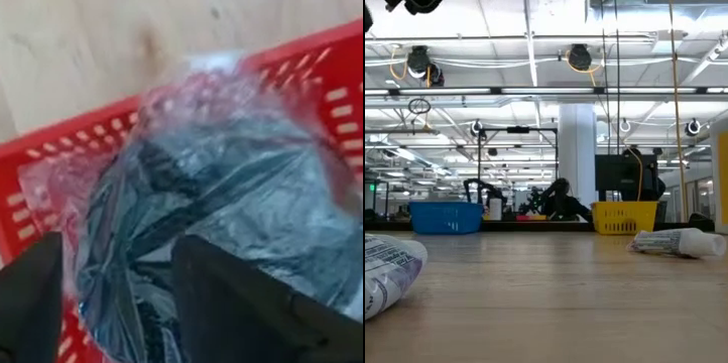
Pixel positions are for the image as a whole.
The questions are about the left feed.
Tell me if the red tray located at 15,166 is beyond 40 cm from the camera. Nope
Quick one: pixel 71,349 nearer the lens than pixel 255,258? Nope
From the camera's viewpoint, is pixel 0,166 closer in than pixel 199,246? Nope
